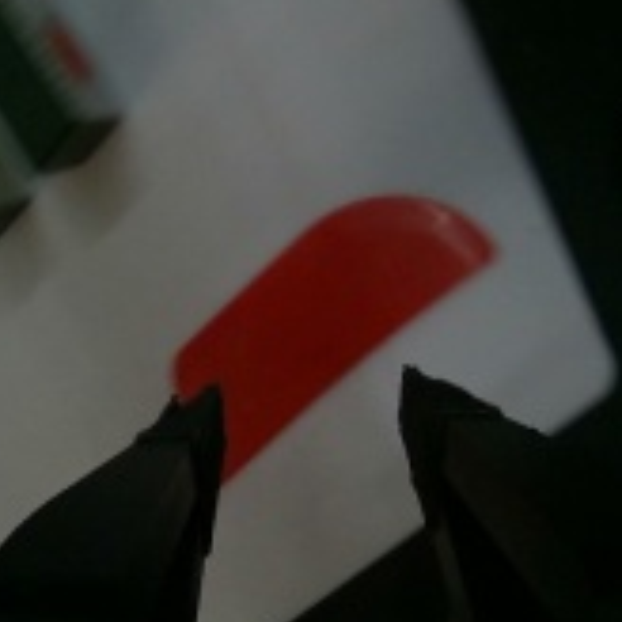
Prompt: between the surface at column 263, row 540 and the surface at column 100, row 32 which is further from camera
Response: surface at column 263, row 540

Prompt: Okay, the surface at column 468, row 612 versus the surface at column 388, row 525: which one's closer to the camera?
Response: surface at column 468, row 612

Prompt: How far into the scene is the surface at column 472, row 430, counting from the camera in mm?
Response: 108

Prompt: What's the z-distance of the red knife at column 324, row 320 from the camera in mm?
Response: 212

Prompt: Estimate how far from the lens the surface at column 218, row 601 is. Give it in mm.
Response: 234

Prompt: What's the z-distance of the surface at column 267, row 362 from the camera in mm?
Response: 215

